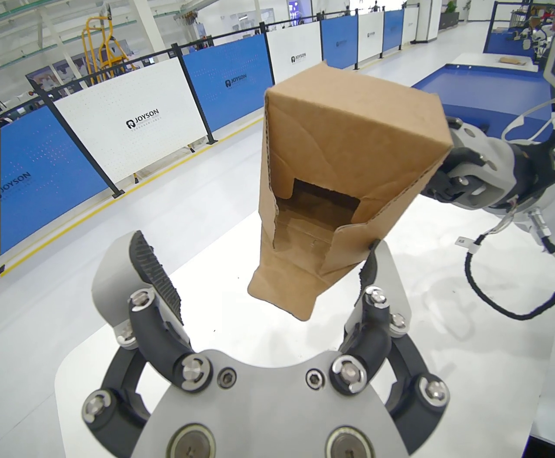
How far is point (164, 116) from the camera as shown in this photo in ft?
7.703

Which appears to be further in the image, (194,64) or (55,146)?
(194,64)

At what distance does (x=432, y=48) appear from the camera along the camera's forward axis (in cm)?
408.9

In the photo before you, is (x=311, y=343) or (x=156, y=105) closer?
(x=311, y=343)

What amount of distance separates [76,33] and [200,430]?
5689 mm

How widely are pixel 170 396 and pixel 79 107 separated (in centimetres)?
274.6

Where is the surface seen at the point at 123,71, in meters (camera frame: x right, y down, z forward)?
(-1.490, -1.650, 1.963)

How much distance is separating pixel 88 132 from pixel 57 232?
1049 mm

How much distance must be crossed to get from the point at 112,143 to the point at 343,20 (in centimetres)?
417.7

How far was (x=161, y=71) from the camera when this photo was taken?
7.006 feet

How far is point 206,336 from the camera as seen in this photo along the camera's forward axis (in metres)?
0.355

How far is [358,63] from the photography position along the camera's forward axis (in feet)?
13.236

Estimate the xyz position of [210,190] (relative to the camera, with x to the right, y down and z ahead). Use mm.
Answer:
(-563, -416, 1967)

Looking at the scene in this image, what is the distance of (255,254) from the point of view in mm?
462

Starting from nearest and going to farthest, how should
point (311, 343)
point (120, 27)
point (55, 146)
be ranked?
point (311, 343) → point (55, 146) → point (120, 27)

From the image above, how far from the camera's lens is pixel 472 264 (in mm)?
345

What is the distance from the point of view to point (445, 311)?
0.307 m

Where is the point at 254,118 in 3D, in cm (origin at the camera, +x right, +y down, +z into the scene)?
(-24.4, -177.8, 314.6)

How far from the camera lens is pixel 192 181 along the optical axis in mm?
2159

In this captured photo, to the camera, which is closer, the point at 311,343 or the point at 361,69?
the point at 311,343

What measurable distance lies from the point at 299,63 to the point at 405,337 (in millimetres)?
4201

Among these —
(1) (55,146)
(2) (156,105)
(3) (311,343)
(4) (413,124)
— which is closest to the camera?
(4) (413,124)

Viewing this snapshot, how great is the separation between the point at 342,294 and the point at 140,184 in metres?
2.647
